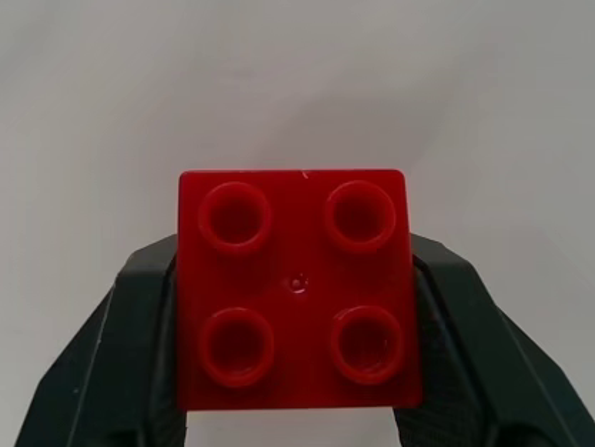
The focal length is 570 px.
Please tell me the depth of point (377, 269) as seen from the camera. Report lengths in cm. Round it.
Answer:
8 centimetres
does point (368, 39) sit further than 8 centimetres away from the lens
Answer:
yes
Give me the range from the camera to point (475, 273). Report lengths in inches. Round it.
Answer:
3 inches
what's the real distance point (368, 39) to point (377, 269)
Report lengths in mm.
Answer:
84 millimetres
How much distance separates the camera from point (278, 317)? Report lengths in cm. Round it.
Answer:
8 centimetres
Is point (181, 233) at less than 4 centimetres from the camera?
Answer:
no
